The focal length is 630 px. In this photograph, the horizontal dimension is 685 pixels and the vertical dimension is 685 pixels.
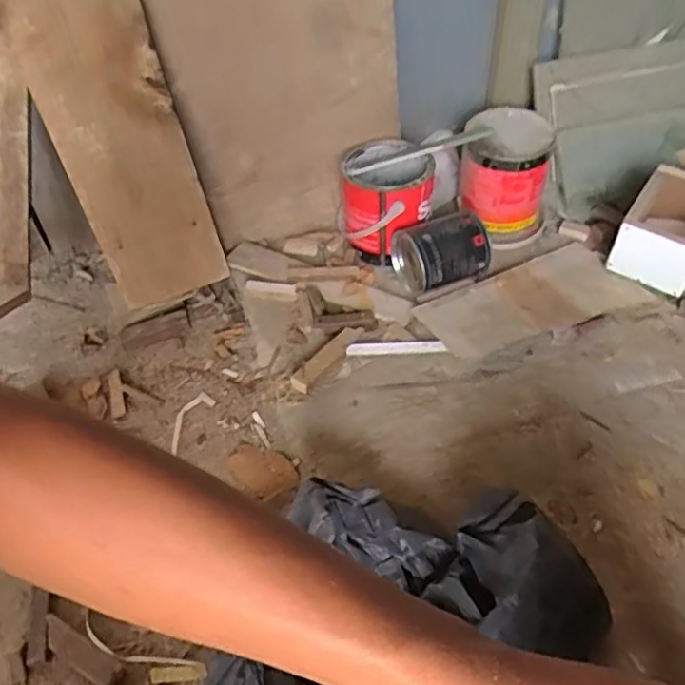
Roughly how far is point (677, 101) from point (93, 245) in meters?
1.124

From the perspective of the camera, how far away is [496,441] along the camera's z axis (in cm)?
82.3

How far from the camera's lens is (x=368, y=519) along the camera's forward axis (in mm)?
671

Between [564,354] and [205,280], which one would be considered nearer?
[564,354]

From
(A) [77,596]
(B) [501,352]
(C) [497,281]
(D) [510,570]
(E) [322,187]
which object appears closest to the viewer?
(A) [77,596]

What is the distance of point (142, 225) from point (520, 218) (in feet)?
2.145

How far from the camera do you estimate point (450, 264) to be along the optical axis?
98.2 centimetres

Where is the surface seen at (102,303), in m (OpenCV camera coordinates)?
(-0.410, -0.067, 1.071)

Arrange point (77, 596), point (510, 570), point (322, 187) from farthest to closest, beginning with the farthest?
point (322, 187), point (510, 570), point (77, 596)

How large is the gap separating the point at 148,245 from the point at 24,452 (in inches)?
32.89

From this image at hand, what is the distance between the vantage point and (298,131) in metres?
1.045

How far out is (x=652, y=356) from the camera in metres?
0.915

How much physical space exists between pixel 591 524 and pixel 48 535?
2.219 feet

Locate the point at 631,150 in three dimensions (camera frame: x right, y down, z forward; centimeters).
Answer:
(53.3, -35.4, 115.7)

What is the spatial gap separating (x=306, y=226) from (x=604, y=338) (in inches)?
21.40

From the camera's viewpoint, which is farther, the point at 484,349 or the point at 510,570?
the point at 484,349

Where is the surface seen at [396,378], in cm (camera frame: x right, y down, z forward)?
(7.8, 5.2, 91.4)

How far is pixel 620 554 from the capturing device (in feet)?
2.343

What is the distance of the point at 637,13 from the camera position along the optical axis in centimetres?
113.7

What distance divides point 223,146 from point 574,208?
2.108 ft

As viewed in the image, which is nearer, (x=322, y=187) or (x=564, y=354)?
(x=564, y=354)

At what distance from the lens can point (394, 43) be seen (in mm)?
1008

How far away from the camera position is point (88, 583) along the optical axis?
0.784ft
